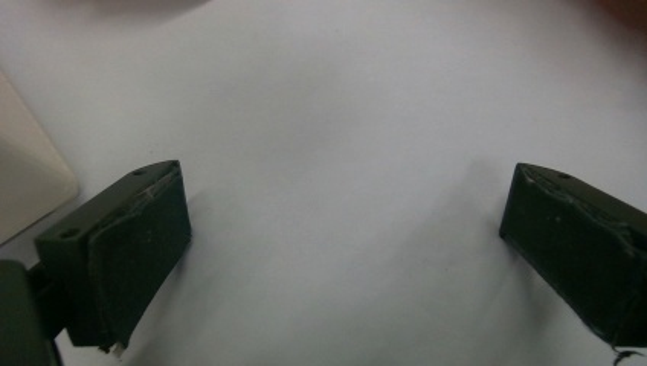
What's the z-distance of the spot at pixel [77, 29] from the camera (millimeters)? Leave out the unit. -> 123
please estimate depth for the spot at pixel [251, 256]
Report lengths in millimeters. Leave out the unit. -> 96
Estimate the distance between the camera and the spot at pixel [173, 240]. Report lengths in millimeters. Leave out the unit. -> 76
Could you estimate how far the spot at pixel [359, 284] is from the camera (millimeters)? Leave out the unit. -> 94
